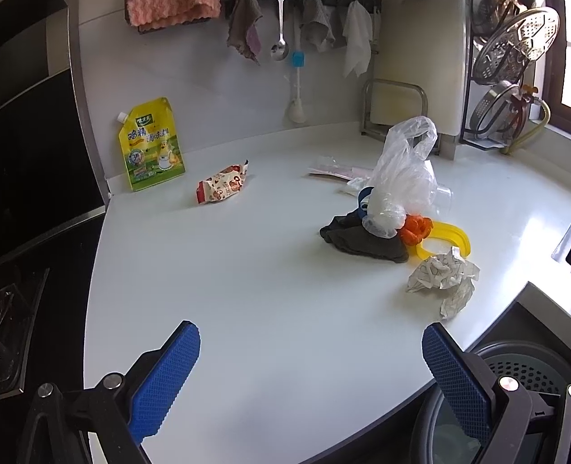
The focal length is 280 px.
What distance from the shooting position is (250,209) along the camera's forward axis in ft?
1.351

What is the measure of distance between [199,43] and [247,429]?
0.631m

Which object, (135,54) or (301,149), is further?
(301,149)

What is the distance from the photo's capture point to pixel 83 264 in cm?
33.3

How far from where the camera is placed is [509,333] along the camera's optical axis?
10.20 inches

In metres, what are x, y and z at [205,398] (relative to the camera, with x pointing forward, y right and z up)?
(0.180, -0.065, -0.127)

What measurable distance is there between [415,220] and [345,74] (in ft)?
1.555

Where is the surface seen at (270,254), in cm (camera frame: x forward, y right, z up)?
(32.1, -1.7, -2.6)

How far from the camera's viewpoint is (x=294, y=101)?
0.615m

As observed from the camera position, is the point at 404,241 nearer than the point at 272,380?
No

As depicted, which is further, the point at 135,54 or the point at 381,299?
the point at 135,54

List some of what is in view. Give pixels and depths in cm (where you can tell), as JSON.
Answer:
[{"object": "clear plastic bag", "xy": [402, 175]}, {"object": "white counter", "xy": [244, 305], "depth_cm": 25.8}, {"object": "snack wrapper", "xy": [222, 186], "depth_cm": 43.8}, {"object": "yellow pouch", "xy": [152, 150], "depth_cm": 51.5}, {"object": "dark cloth", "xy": [362, 240], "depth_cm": 29.2}, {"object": "yellow plastic ring", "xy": [455, 240]}]

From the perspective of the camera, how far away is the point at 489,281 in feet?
0.816

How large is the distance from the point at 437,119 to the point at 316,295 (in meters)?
0.479

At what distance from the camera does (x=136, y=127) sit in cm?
48.5

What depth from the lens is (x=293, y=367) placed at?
20.0cm

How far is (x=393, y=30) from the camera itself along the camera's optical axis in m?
0.521

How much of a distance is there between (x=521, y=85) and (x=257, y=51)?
73.1 cm
